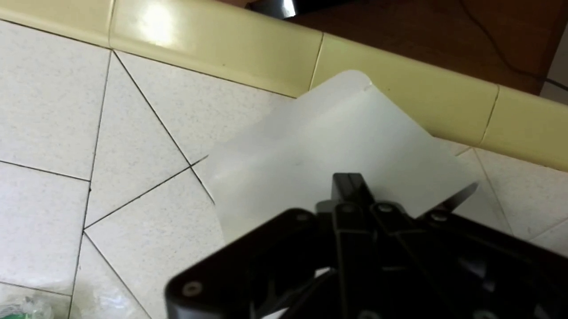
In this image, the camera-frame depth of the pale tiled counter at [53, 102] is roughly 257 mm.
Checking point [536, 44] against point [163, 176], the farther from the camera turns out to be point [536, 44].
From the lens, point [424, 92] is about 267 mm away.
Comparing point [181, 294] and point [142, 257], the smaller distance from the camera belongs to point [181, 294].
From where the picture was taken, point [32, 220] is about 276 mm away.
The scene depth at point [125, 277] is 290 mm.
